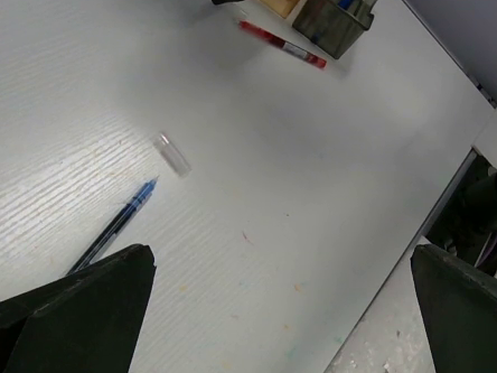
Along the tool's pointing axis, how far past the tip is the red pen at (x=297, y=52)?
around 15 inches
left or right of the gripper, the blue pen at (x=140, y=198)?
left
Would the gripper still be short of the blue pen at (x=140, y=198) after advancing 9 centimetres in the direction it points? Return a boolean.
true
